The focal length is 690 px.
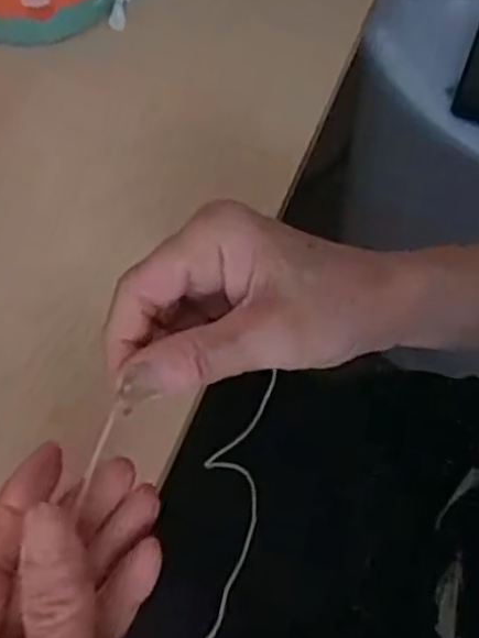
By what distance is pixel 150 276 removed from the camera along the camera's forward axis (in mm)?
284

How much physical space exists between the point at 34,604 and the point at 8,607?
0.024 meters

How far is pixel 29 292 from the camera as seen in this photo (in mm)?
420

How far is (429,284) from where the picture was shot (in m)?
0.307

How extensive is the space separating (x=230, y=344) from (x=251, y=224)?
50mm

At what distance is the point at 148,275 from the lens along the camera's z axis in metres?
0.284

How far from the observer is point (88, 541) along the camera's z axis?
0.937ft

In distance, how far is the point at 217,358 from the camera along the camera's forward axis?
0.900ft

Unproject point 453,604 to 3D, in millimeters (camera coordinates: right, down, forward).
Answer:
(116, 149, 408)

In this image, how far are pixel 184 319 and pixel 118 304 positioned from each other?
3.6cm

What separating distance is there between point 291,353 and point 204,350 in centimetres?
3.5

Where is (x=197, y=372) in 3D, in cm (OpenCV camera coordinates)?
(-1.6, 1.8, 27.5)

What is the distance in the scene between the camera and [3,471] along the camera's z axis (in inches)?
14.56

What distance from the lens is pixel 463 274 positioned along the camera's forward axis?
12.67 inches

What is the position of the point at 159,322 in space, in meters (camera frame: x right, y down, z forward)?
(-0.034, 0.000, 0.306)

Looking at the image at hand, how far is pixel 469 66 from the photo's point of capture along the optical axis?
61.0cm

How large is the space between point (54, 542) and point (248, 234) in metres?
0.127
